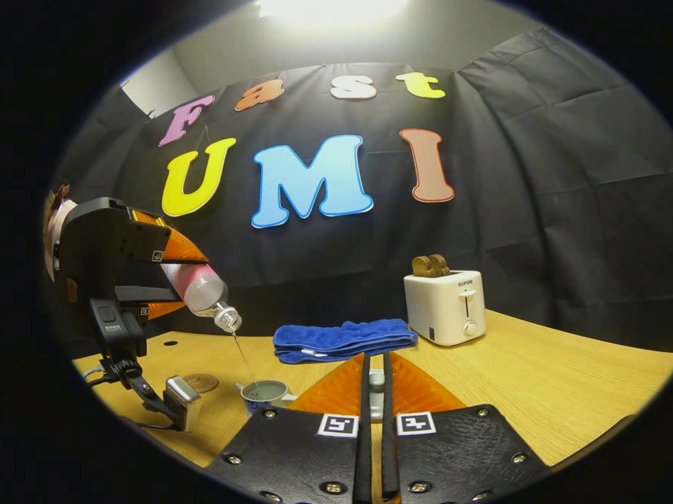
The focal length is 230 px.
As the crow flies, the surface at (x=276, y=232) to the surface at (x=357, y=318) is 38.2 centimetres.
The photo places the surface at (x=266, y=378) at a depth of 34.9 centimetres.
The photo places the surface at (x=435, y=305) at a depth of 39.7 centimetres.
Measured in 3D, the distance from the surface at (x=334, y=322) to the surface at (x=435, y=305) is 33.7 centimetres.
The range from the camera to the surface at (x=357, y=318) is 63.5 centimetres.
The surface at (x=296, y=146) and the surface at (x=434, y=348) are 81.0 centimetres apart.
